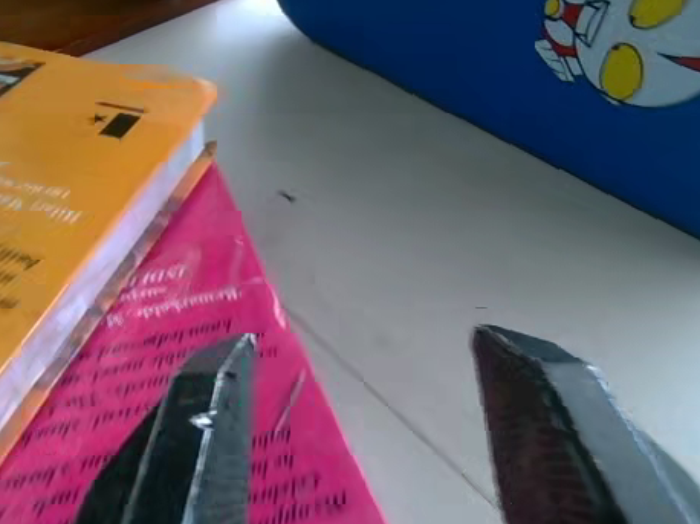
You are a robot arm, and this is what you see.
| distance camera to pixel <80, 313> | 147 millimeters |
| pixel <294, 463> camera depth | 127 millimeters |
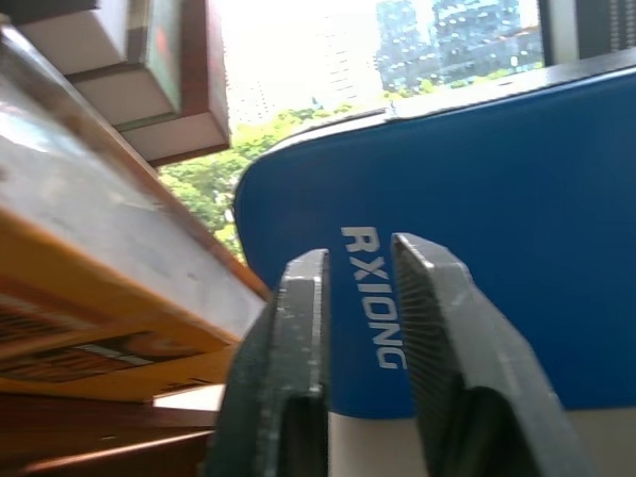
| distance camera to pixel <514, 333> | 67 millimeters |
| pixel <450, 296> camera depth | 72 millimeters |
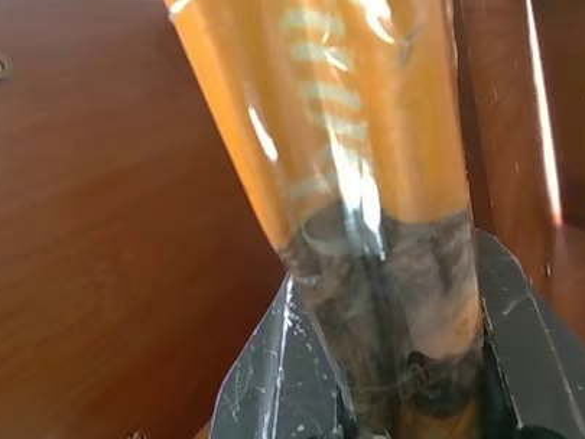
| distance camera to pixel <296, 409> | 61 millimeters |
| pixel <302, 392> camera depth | 62 millimeters |
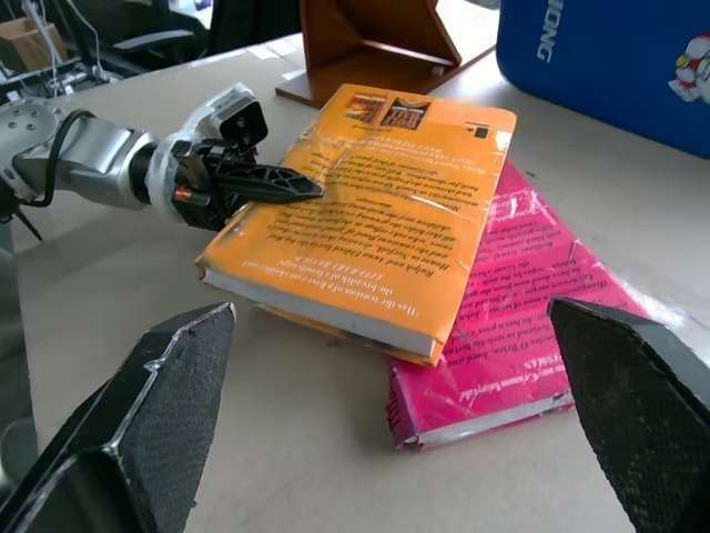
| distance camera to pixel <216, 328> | 92 millimeters |
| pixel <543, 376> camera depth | 214 millimeters |
